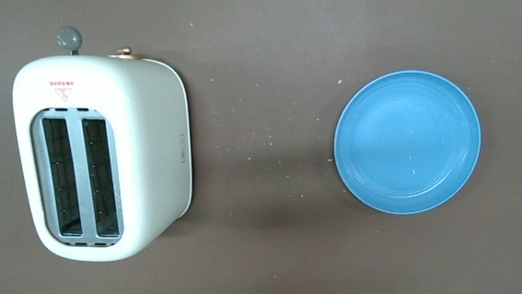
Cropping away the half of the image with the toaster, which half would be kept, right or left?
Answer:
right
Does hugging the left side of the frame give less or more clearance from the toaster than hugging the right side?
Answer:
less
